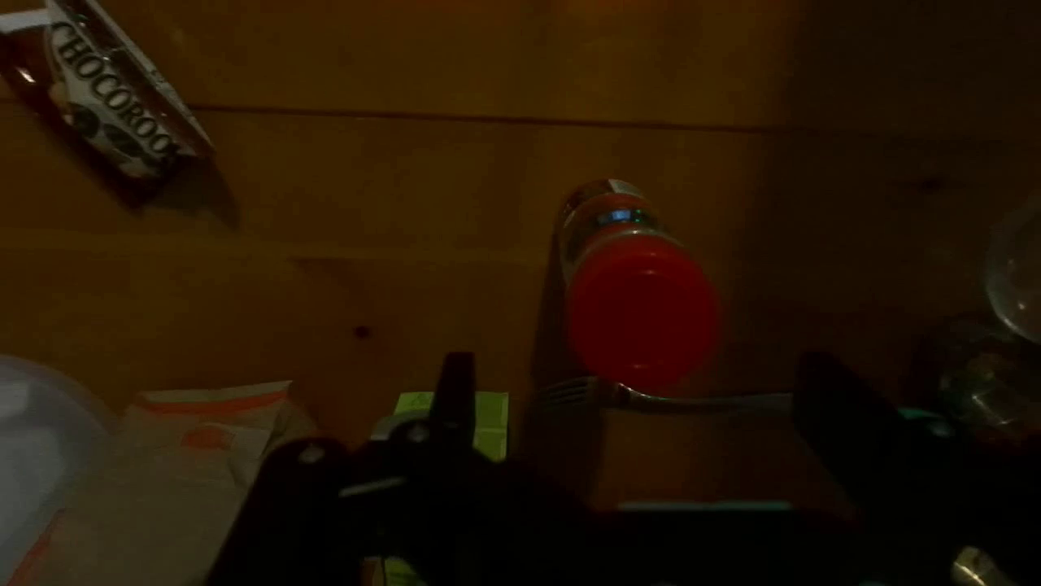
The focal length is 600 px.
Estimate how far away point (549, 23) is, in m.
0.30
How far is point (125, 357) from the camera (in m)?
0.38
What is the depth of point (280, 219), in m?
0.34
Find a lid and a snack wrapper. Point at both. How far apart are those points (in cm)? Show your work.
Lid: pixel (641, 298), depth: about 20.2 cm
Snack wrapper: pixel (77, 70), depth: about 27.0 cm
Gap in the image plane: about 26.2 cm
Depth gap = 27.0 - 20.2 = 6.8 cm
Straight-line distance = sqrt(gap in the image plane^2 + depth gap^2) = sqrt(26.2^2 + 6.8^2) = 27.1 cm
